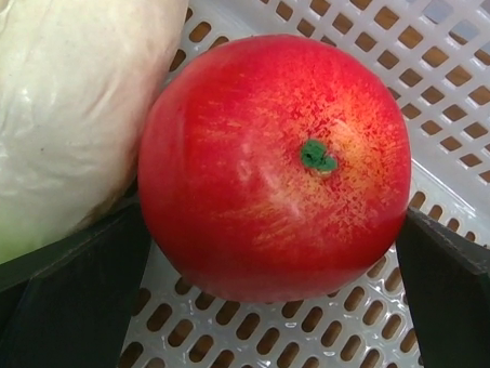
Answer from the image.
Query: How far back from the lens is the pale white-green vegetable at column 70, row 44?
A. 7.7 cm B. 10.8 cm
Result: B. 10.8 cm
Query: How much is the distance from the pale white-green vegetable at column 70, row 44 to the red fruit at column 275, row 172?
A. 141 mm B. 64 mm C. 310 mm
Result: B. 64 mm
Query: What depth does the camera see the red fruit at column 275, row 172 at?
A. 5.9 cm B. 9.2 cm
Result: B. 9.2 cm
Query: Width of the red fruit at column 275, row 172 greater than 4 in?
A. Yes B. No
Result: B. No
